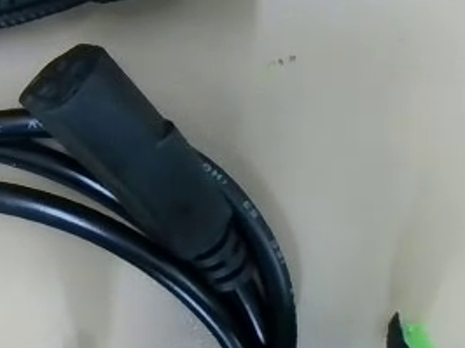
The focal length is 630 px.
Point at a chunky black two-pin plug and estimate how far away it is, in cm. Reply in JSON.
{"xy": [83, 97], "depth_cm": 10.1}
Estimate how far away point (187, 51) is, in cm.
13.0
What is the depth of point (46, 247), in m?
0.150
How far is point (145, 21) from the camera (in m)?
0.128
